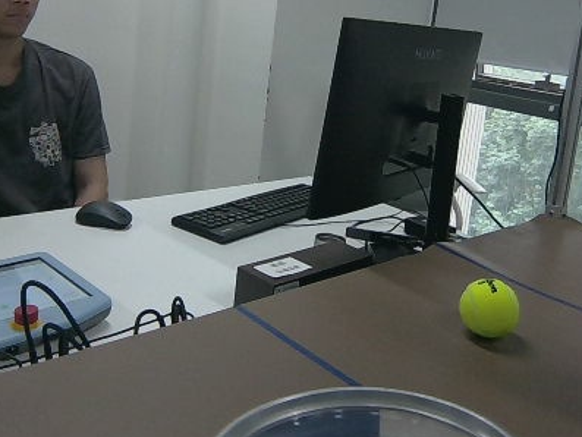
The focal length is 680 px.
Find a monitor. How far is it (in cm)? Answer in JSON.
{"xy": [402, 78], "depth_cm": 116.2}
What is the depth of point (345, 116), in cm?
104.2
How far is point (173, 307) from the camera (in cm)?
83.4
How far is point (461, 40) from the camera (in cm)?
133.7
